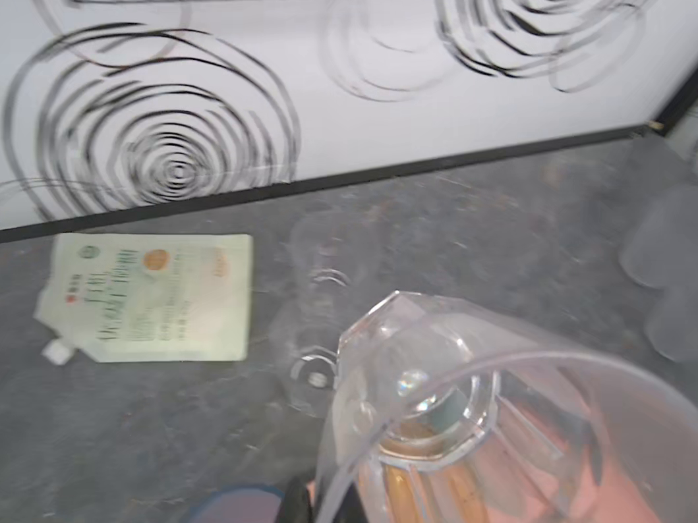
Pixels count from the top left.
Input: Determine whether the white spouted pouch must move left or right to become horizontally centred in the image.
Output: Right.
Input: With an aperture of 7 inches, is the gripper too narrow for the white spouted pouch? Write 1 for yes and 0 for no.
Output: 0
